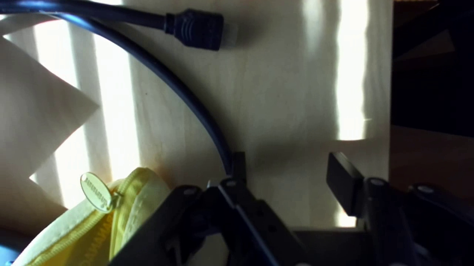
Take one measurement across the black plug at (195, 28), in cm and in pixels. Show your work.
Actual span ≈ 4.2 cm
Opposite edges: (164, 23), (235, 35)
Span in pixels = √((235 - 164)² + (35 - 23)²) = 72 px
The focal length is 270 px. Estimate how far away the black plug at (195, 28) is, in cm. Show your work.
Depth = focal length · actual span / span in pixels = 270 · 4.2 / 72 = 15.8 cm
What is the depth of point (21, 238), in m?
0.158
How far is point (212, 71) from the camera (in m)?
0.167
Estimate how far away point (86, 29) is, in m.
0.151
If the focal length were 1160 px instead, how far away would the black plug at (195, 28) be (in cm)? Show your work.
Depth = focal length · actual span / span in pixels = 1160 · 4.2 / 72 = 67.7 cm
